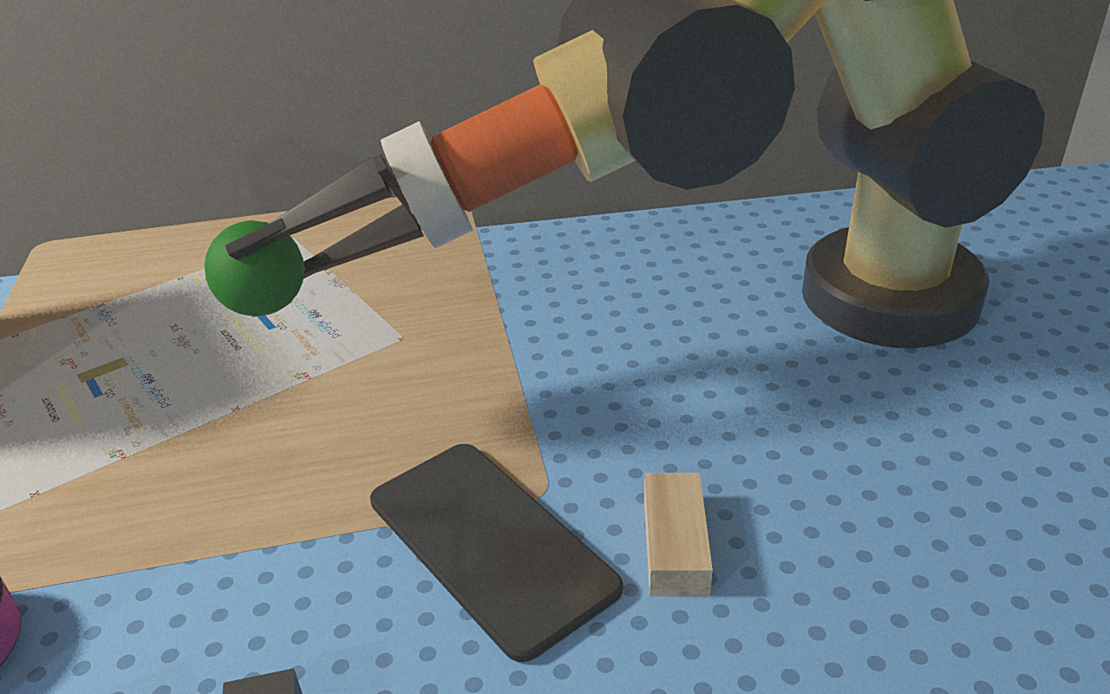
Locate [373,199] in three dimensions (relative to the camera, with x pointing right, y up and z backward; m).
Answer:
(-0.101, 0.081, -0.518)

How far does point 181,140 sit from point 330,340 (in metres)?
0.56

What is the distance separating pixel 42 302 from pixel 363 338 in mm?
294

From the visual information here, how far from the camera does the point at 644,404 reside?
65.2cm

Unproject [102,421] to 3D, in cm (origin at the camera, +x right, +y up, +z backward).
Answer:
(-31.9, -5.2, -66.0)

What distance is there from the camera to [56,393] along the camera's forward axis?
0.69m

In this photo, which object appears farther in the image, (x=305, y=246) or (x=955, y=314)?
(x=305, y=246)

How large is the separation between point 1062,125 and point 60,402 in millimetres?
1291

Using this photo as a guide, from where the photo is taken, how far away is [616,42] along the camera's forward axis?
51.0 cm

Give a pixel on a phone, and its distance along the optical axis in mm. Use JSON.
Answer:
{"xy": [497, 551], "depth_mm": 537}

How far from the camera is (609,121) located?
0.52 m

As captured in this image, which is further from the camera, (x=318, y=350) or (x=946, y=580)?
(x=318, y=350)

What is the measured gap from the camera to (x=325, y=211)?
51.4 centimetres

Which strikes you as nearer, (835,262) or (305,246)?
(835,262)

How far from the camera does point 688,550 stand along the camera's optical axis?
515mm

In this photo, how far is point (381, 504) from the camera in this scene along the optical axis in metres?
0.57

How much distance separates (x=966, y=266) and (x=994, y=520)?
0.24m

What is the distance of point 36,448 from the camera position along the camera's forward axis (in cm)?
63.8

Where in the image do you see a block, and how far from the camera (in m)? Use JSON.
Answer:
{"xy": [676, 535], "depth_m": 0.524}
